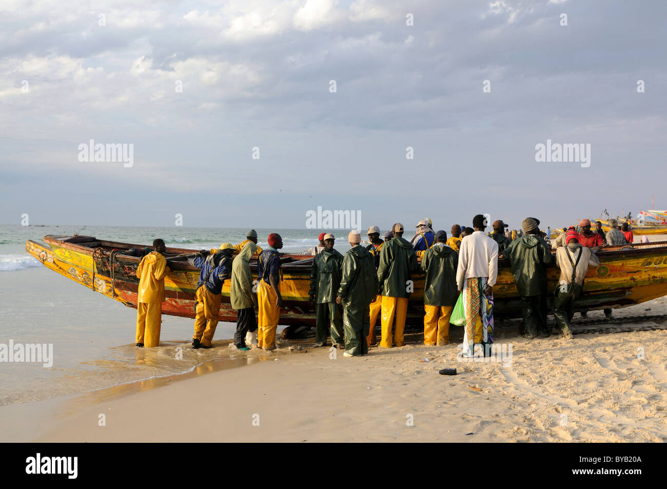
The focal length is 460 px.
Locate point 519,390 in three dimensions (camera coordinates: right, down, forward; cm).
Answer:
(189, 149, 464)

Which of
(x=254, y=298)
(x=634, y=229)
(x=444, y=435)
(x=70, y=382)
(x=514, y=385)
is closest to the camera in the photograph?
(x=444, y=435)

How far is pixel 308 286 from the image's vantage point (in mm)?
7715

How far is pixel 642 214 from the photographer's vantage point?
197ft

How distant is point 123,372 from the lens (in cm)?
618

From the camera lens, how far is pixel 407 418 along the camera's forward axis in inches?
154

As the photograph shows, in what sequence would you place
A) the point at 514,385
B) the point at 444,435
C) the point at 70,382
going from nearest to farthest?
the point at 444,435 → the point at 514,385 → the point at 70,382

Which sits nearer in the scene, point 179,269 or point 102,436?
point 102,436

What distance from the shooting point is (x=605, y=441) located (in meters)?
3.36

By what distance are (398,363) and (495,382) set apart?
1.40m

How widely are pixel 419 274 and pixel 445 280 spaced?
2.28 feet

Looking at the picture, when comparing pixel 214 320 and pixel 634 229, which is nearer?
pixel 214 320

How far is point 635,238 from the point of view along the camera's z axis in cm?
2773

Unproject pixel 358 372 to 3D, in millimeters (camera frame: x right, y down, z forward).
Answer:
(311, 1573, 5594)

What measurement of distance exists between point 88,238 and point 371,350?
741 cm

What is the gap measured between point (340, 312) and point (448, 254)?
1885mm

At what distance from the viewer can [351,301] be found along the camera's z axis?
259 inches

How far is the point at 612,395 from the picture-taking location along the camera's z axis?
14.4ft

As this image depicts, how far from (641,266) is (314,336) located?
18.5 ft

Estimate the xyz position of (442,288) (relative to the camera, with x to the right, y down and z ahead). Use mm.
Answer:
(1625, 650, 6797)

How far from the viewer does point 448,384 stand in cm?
493

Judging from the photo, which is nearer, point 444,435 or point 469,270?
point 444,435

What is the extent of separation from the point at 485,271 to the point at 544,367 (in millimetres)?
1348
